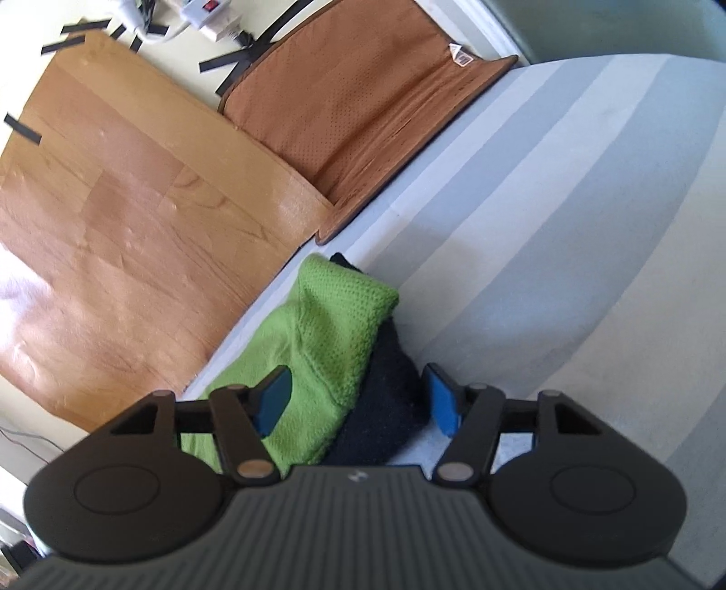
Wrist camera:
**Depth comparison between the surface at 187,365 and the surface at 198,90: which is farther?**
The surface at 187,365, by depth.

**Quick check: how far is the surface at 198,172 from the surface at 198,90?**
Around 13.2 cm.

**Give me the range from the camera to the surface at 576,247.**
Roughly 13.3 cm.

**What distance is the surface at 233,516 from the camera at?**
Estimated at 4.3 cm.

